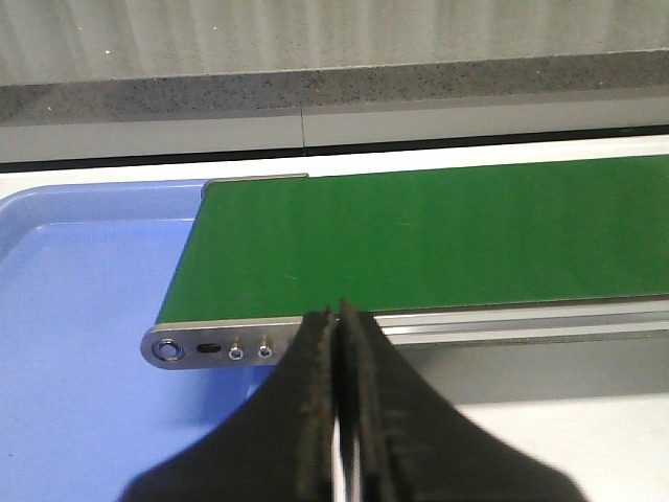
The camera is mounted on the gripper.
Let me know the depth of point x=74, y=478. Use centimetres.
25.2 centimetres
how far between point x=74, y=478 and point x=136, y=402
Use centimetres.
4.7 centimetres
Is it the case that point x=156, y=221 is closer to the camera than point x=273, y=316?
nope
